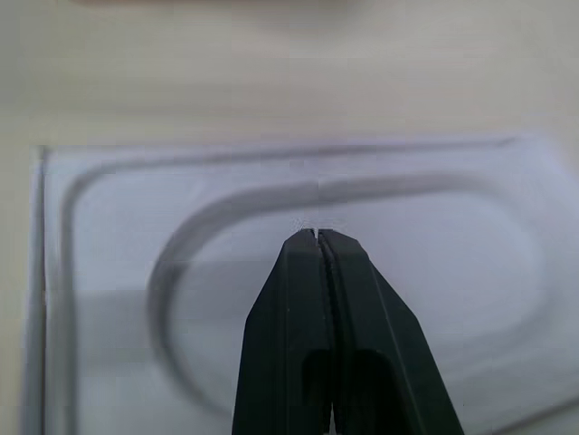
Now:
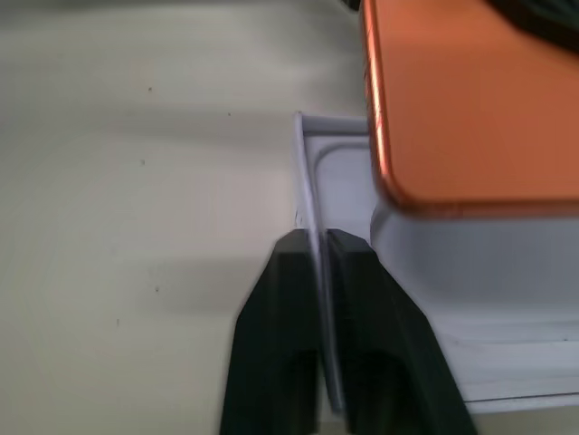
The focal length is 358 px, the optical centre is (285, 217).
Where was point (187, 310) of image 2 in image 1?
out of view
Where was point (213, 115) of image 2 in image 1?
out of view
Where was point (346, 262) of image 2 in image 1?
on the gripper
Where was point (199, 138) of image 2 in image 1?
out of view
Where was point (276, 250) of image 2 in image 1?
on the gripper
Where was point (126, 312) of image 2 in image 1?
out of view
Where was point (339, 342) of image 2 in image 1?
on the gripper
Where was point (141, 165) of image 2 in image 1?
out of view
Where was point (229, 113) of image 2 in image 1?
out of view
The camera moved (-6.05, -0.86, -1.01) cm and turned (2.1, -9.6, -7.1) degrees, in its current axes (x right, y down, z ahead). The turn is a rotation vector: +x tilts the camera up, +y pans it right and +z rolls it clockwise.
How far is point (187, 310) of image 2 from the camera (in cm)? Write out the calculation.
Match in image 1: out of view, so can't triangulate
Depth ≈ 11.2 cm
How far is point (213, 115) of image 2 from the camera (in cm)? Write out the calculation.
Match in image 1: out of view, so can't triangulate
Depth ≈ 15.8 cm
